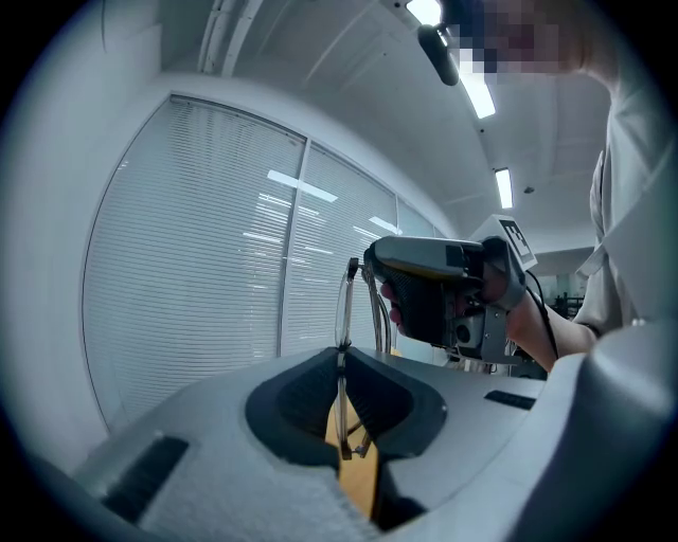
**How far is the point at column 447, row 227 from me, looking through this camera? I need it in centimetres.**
Depth: 271.2 centimetres.

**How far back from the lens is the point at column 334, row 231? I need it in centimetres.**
Roughly 107.4 centimetres from the viewpoint.

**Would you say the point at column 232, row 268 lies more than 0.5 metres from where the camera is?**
Yes.

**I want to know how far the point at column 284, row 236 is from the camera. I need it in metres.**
About 0.868 metres.

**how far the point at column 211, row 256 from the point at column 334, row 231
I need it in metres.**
Looks like 0.746 metres.

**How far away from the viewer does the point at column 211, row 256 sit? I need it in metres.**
0.632 metres or so.

